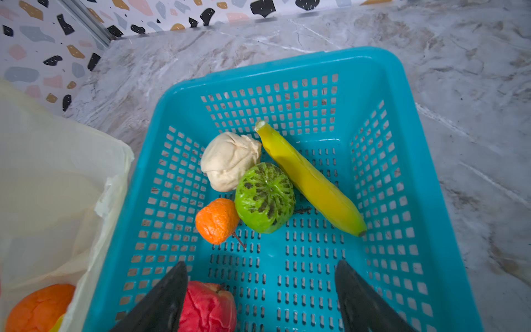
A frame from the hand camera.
what's the x/y/z offset of the beige knobbly ball from the fingertips in m? camera axes: x forward, y left, z up
(0.130, 0.037, 0.055)
In m, how far is the yellow banana from the fingertips along x, y and z, given camera axes x forward, y left, z up? Positive values mean it lies in that axis's positive direction from the fingertips.
(0.125, -0.059, 0.036)
